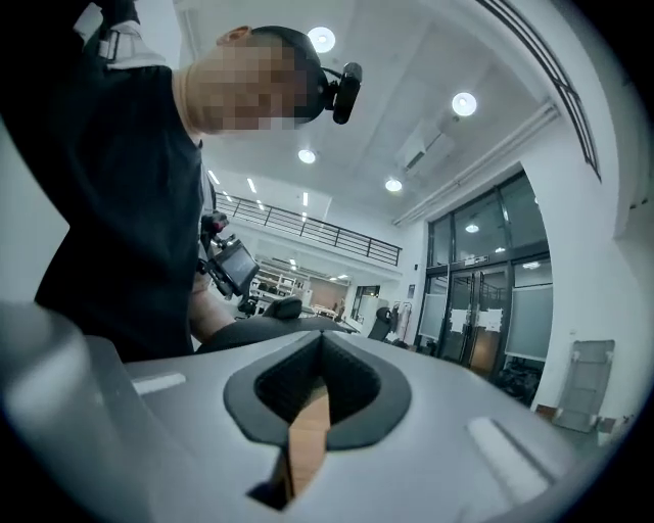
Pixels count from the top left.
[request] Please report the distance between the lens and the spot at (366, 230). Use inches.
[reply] 200.4 inches or so.
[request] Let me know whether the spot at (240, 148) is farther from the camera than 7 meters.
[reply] no
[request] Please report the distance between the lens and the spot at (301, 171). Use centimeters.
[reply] Roughly 433.3 centimeters from the viewpoint.
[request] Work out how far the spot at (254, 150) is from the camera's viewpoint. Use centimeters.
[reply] The spot at (254, 150) sits about 380.4 centimeters away.
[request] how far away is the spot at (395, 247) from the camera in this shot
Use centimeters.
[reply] 501.7 centimeters, roughly.
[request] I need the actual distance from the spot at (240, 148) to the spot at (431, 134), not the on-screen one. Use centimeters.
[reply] Roughly 506.2 centimeters in a straight line.
